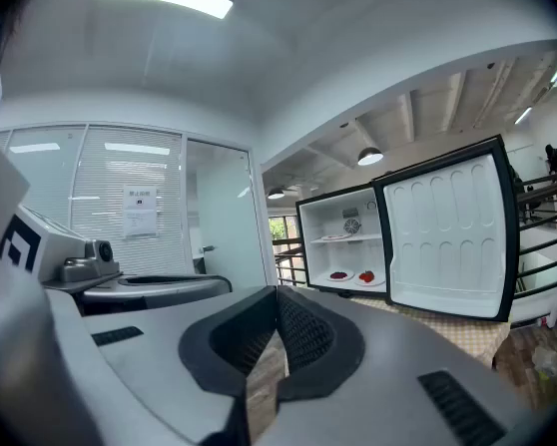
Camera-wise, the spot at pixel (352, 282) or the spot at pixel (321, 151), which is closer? Closer: the spot at pixel (352, 282)
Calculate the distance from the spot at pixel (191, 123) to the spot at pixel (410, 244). Around 7.6 feet, point to point.
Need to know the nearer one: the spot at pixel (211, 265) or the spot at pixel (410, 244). Closer: the spot at pixel (410, 244)
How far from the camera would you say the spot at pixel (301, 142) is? That's 5.8 feet.
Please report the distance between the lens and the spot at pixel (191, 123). I'd say 5.0 feet.
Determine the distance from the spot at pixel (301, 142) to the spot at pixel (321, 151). They're about 7.6 feet apart.
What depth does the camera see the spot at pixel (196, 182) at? Estimated at 5.4 feet.
